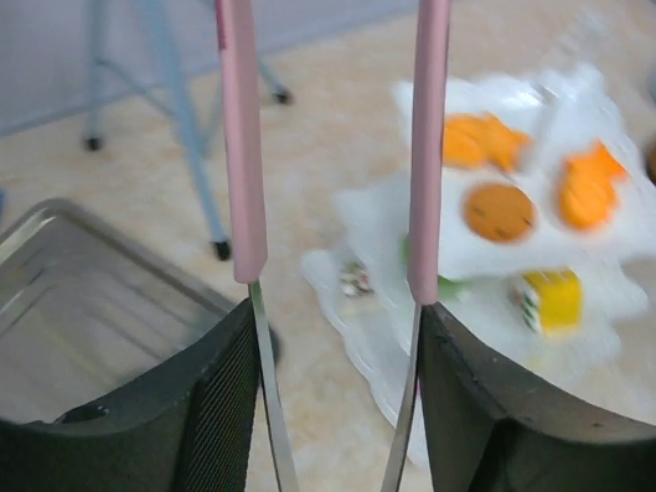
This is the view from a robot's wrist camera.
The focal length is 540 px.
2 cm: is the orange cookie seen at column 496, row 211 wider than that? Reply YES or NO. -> YES
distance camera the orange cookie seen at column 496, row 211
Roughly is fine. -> Roughly 32 cm
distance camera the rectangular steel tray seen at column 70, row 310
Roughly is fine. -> Roughly 56 cm
